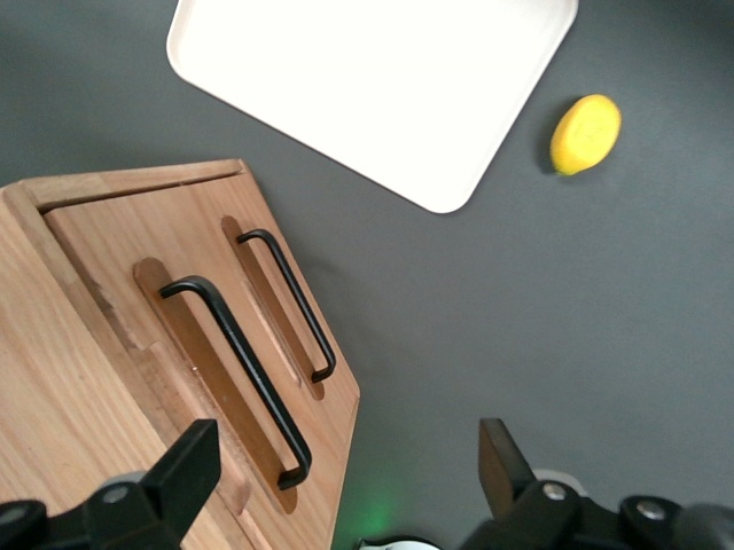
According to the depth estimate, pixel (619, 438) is 59.3 centimeters from the camera.
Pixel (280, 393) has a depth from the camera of 38.4 centimeters.
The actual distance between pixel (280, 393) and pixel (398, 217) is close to 25.3 centimeters.
